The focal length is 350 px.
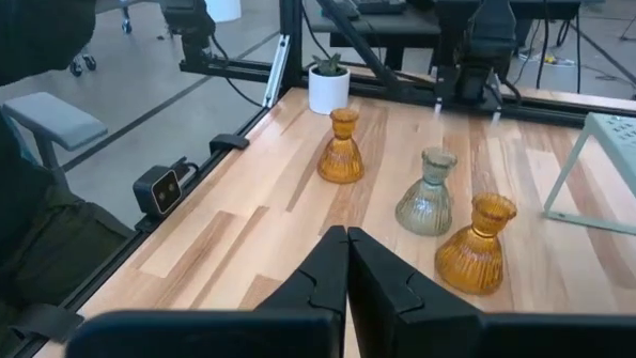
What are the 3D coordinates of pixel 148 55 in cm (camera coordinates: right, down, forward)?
(-154.2, -112.4, 313.9)

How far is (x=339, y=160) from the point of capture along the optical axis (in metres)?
0.478

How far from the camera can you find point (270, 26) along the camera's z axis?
3.634m

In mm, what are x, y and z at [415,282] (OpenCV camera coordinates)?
(19, 20, 68)

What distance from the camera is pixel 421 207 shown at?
0.403m

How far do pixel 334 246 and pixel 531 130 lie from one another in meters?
0.651

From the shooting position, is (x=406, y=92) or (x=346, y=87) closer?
(x=346, y=87)

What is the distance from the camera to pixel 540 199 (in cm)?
46.4

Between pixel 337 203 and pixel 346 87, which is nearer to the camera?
pixel 337 203

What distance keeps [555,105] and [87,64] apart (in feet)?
10.640

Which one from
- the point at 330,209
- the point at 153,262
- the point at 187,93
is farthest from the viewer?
the point at 187,93

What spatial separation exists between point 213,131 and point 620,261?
6.556ft

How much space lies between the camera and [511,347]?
0.036 metres

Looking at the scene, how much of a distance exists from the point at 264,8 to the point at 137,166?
3.178 metres

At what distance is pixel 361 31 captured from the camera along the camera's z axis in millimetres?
902

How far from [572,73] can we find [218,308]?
3.750 metres

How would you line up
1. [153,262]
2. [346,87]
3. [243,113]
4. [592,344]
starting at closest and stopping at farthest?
[592,344] < [153,262] < [346,87] < [243,113]

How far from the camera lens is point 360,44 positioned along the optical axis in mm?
657

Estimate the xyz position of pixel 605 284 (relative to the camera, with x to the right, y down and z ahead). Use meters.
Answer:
(0.294, 0.108, 0.357)

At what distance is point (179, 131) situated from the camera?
6.858ft

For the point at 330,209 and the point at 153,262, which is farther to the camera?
the point at 330,209

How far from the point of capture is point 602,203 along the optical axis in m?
0.460

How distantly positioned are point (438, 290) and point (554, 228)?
0.443m
